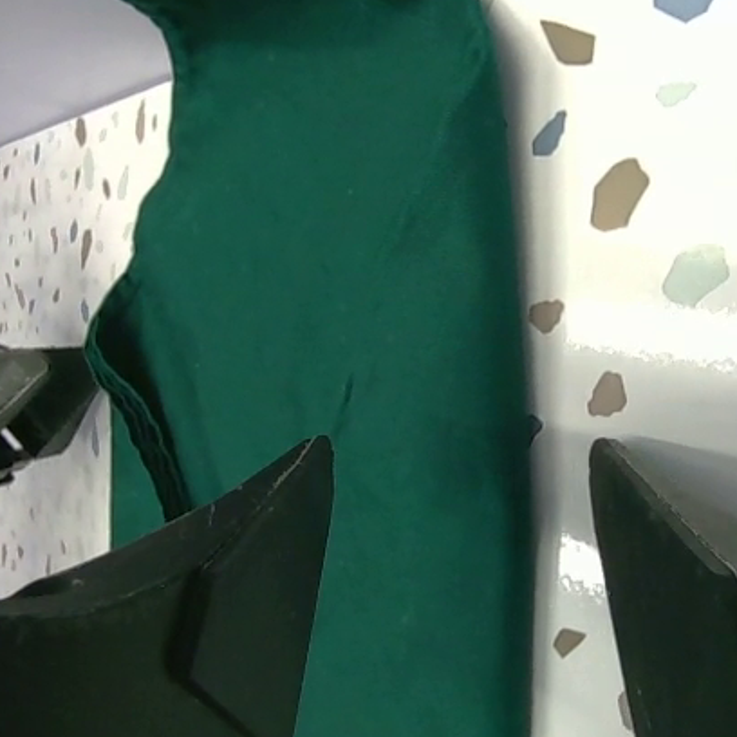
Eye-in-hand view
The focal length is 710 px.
If the gripper moves 20cm in the direction it points, is it still short of the green cloth at x=318, y=286, or not? True or false?
False
Compute the lateral displacement of the green cloth at x=318, y=286 from the center of the fingertips. Answer in a sentence.
Centering the tool tip on the green cloth at x=318, y=286 calls for a sideways translation of 4.5cm left.
